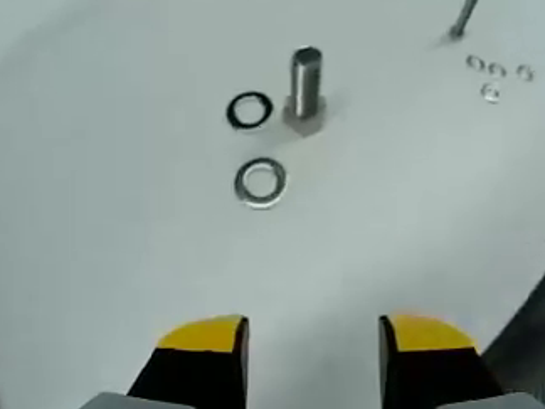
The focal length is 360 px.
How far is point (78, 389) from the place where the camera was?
0.661 ft

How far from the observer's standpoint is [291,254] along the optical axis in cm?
22.5

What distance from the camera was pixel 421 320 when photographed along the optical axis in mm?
96

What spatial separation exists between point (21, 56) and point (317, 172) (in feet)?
1.17

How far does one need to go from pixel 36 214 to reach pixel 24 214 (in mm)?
15

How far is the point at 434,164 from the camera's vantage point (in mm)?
237

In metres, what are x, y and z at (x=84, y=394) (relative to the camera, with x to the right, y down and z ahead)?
(-0.134, 0.137, 0.201)

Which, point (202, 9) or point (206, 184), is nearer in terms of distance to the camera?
point (206, 184)

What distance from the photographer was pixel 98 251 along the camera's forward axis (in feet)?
0.76

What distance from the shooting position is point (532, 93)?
252mm

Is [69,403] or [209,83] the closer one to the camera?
[69,403]

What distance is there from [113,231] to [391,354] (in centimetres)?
21.1

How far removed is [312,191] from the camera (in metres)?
0.24

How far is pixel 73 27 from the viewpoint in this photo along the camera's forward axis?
311mm

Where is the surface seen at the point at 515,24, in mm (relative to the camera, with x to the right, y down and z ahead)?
(260, -188, 281)

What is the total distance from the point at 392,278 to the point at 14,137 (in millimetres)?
344

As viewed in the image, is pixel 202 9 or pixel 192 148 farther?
pixel 202 9

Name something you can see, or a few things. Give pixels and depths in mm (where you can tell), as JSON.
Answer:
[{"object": "broad white round counter", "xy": [84, 86], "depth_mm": 281}, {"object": "upright threaded steel stud", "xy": [305, 88], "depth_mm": 210}, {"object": "slim tilted bolt", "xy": [466, 10], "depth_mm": 242}, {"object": "shiny steel washer", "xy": [261, 182], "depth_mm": 241}, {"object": "dark ring washer", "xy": [249, 110]}]
